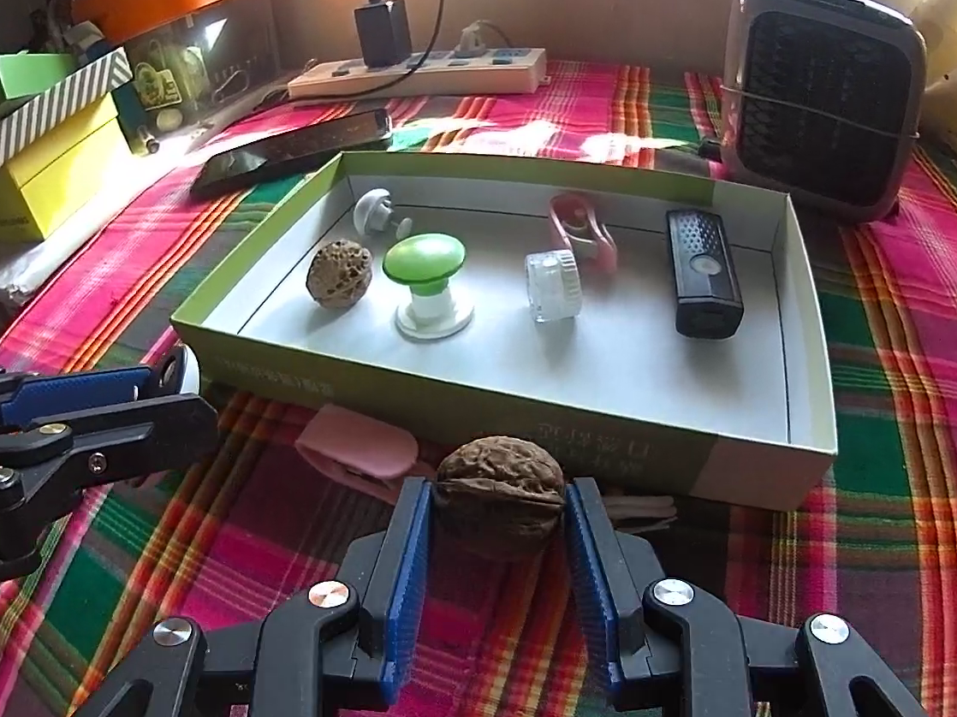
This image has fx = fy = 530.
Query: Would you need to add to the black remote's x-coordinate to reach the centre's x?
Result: no
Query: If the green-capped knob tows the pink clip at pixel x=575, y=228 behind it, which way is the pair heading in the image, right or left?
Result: left
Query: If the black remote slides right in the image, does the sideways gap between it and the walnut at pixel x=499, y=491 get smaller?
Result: no
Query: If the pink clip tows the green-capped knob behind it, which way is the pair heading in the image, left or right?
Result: right
